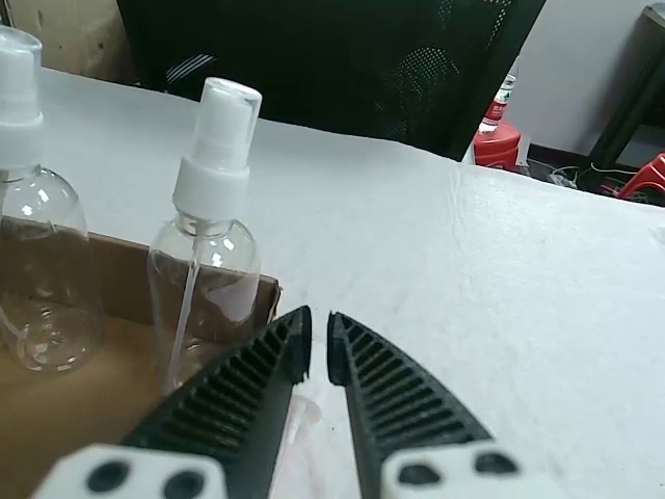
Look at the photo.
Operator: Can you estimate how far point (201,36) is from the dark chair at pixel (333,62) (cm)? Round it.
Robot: It's about 15cm.
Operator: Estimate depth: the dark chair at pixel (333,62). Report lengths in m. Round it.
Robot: Depth: 0.52m.
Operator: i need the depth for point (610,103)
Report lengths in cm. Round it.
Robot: It's about 185cm away.
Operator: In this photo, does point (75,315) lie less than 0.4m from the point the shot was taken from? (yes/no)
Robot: Yes
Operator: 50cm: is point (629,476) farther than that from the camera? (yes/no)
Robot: No
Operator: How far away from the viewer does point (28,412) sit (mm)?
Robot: Roughly 202mm.
